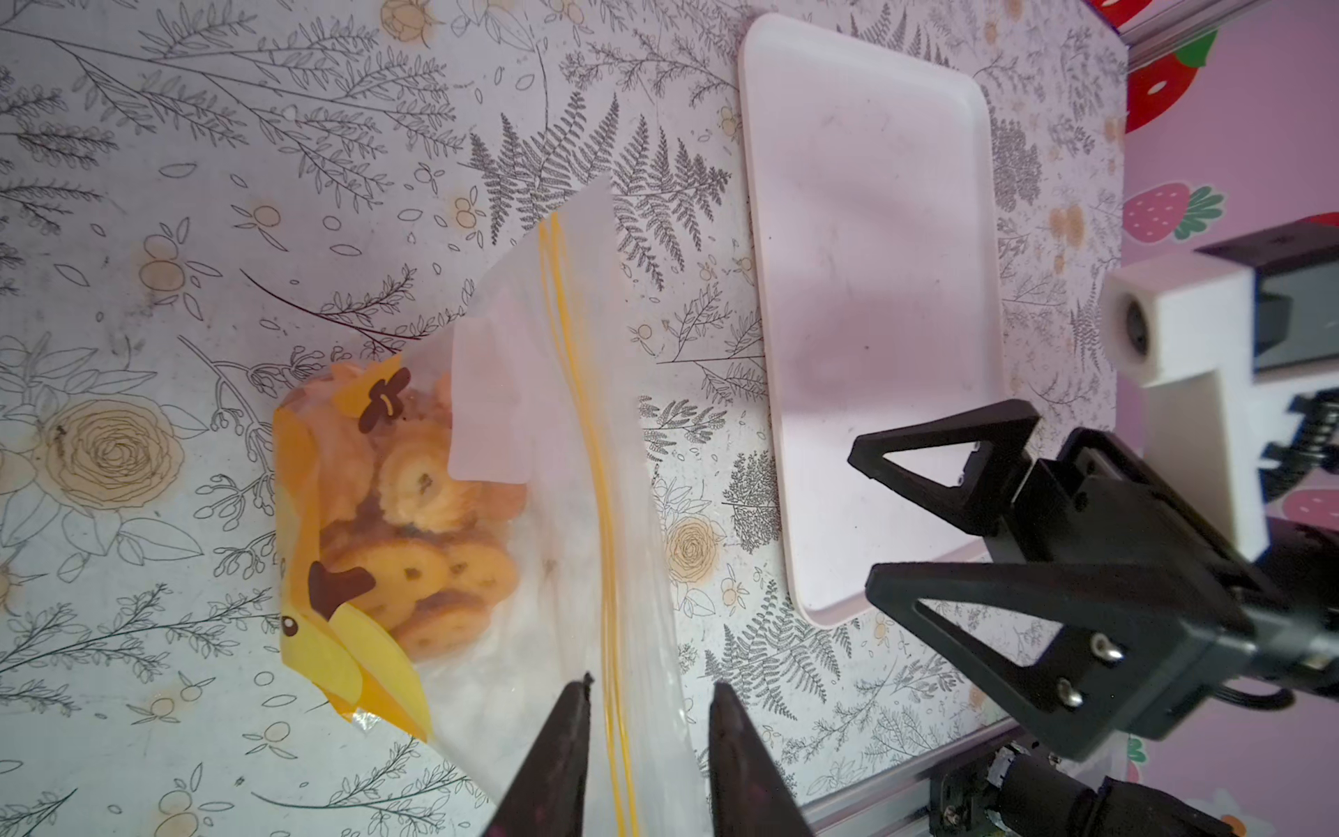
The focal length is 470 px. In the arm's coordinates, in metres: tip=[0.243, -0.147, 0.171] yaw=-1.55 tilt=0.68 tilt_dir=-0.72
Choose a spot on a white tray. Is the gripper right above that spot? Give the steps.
White tray: pixel (867, 126)
Going straight down, the gripper lands at: (503, 546)
Error right in the picture ≈ 0.263 m
Error up in the picture ≈ 0.270 m
Picture right, in the arm's axes = (cos(yaw), sin(yaw)) = (cos(-1.55), sin(-1.55)) = (0.021, -1.000)
Picture up, in the arm's axes = (-sin(yaw), cos(yaw)) = (1.000, 0.021)
Move = error right × picture right + error up × picture up = 0.263 × (0.021, -1.000) + 0.270 × (1.000, 0.021) = (0.276, -0.257) m
Target = tip + move = (0.243, -0.147) + (0.276, -0.257) = (0.519, -0.404) m
Distance to move = √(0.276² + (-0.257)²) = 0.377 m
Lined up (within 0.02 m)? 0.377 ≥ 0.02, so no
